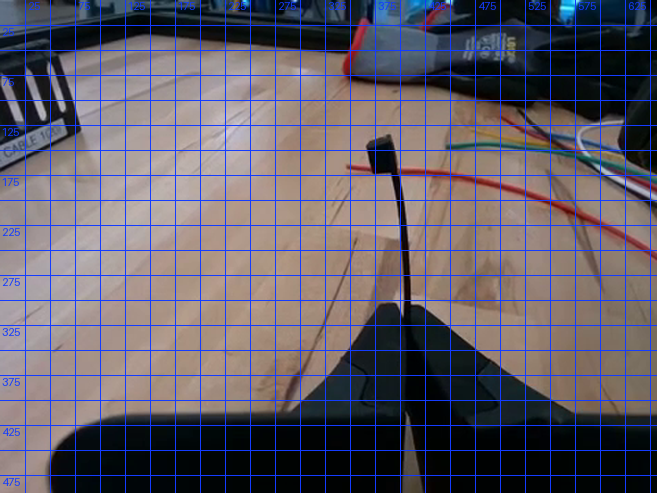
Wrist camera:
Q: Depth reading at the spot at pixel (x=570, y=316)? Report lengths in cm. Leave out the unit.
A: 13.7
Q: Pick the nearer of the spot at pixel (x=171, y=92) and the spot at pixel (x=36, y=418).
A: spot at pixel (x=36, y=418)
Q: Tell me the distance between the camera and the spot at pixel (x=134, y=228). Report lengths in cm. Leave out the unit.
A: 18.1
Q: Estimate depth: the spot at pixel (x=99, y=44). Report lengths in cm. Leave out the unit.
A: 46.7
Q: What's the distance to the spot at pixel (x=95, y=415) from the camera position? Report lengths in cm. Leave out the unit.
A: 11.1
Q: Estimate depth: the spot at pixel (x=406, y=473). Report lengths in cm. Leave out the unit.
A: 9.6
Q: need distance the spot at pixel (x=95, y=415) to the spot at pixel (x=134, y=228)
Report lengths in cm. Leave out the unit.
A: 8.7
